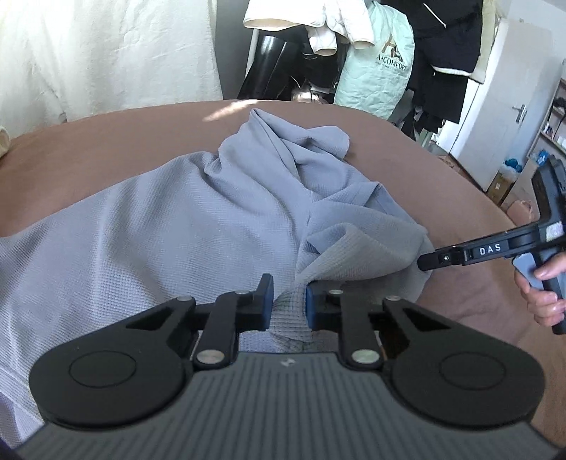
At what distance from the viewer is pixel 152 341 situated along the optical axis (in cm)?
6.2

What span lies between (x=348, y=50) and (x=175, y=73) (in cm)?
63.8

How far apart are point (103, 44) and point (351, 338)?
79.9 cm

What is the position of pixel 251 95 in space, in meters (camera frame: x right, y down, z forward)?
(-0.129, -0.461, 0.870)

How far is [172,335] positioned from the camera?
0.069 m

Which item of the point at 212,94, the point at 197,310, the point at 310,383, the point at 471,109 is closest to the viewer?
the point at 310,383

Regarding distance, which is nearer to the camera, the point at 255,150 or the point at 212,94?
the point at 255,150

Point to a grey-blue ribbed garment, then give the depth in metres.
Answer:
[177,230], 0.249 metres

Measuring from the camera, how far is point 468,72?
95.4 cm

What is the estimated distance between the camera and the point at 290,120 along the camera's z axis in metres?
0.541

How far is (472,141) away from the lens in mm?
2256

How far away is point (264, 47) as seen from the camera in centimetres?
75.1

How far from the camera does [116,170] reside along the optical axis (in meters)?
0.315

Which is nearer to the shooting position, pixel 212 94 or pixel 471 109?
pixel 212 94

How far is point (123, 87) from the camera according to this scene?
547mm

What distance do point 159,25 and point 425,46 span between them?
1.187 m

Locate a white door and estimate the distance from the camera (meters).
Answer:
(495, 106), 1.871 meters

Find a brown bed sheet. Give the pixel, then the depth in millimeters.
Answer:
(106, 142), 363 millimeters

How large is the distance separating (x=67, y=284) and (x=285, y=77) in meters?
0.938

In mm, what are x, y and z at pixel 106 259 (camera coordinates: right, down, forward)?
(-165, 33, 197)

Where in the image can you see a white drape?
[106,53]
